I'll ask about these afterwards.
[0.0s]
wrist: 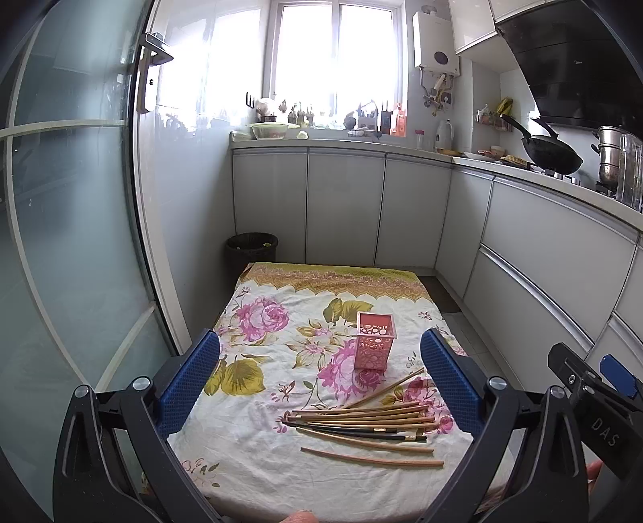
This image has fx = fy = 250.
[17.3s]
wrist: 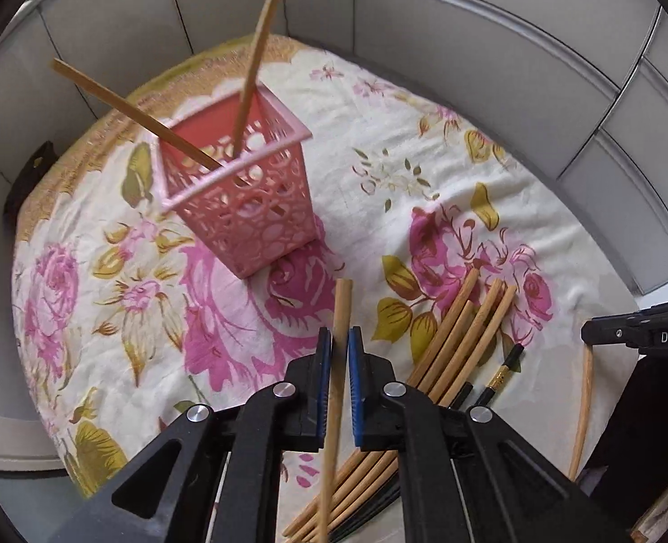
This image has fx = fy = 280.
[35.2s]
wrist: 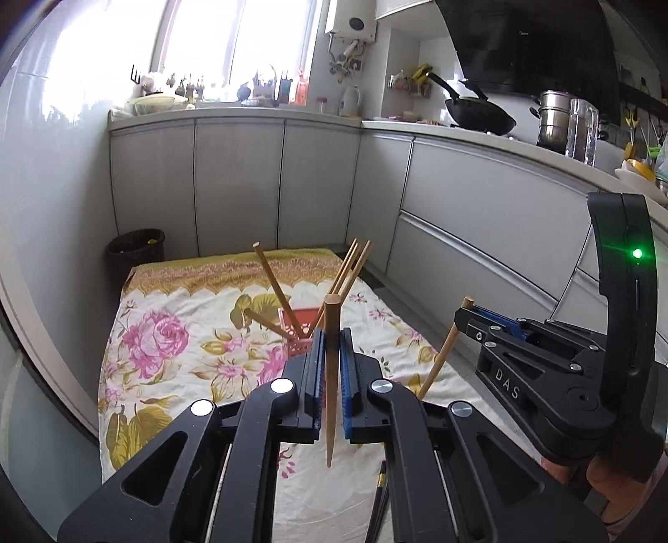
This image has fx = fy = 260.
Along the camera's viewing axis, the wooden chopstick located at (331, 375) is 13.0 cm out.
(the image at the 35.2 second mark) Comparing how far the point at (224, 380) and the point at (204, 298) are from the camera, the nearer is the point at (224, 380).
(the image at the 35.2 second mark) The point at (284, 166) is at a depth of 112.3 cm.
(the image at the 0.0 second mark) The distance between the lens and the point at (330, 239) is 139.1 cm.
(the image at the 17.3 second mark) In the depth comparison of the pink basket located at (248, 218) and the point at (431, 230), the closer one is the pink basket located at (248, 218).
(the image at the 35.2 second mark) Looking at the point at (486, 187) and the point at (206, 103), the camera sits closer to the point at (486, 187).
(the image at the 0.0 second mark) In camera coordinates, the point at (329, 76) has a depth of 153.2 cm.
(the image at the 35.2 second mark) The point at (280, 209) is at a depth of 122.7 cm.
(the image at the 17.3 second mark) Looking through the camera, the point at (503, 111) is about 50.4 cm away.
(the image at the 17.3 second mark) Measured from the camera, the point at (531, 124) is 46.0 cm away.
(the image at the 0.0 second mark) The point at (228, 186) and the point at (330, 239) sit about 63.1 cm from each other.
